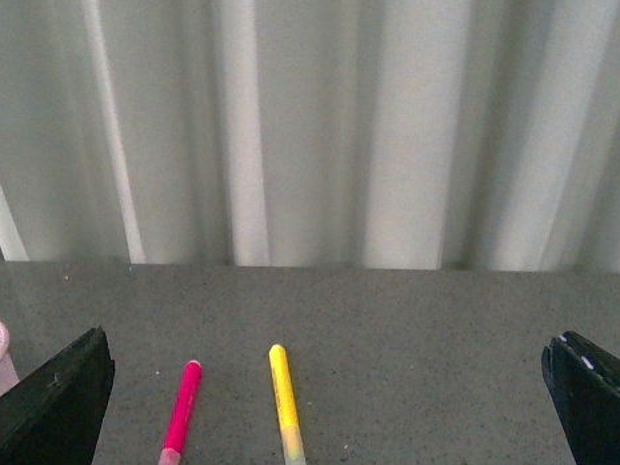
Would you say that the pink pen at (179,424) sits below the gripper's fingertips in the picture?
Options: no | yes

yes

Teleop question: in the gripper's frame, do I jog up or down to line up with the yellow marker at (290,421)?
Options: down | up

down

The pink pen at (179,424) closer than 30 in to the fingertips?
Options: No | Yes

Yes

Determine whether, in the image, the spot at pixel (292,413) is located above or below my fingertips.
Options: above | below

below

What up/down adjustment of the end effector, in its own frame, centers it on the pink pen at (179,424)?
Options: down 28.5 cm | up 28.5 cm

down 28.5 cm

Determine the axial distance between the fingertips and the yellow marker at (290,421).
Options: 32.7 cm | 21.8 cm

21.8 cm

